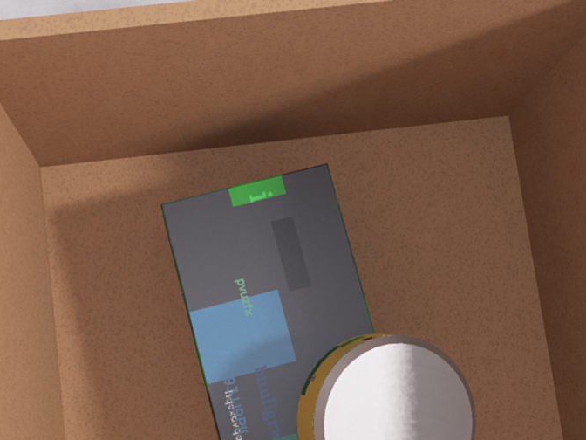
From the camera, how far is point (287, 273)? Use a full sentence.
The camera is separated from point (287, 273) by 60.4 centimetres.
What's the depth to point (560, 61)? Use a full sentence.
From where the picture was taken, point (560, 61) is about 59.5 centimetres away.
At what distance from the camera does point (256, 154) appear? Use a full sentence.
As far as I can tell, point (256, 154) is 68.1 centimetres from the camera.
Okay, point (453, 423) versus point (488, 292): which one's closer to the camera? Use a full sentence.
Of point (453, 423) and point (488, 292), the one in front from the camera's view is point (453, 423).
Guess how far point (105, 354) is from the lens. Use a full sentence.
Point (105, 354) is at a depth of 65.3 centimetres.
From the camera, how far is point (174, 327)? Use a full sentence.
The camera is separated from point (174, 327) by 65.9 centimetres.
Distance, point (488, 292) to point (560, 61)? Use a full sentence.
A straight line from point (488, 292) to point (560, 61) would be 15.1 centimetres long.
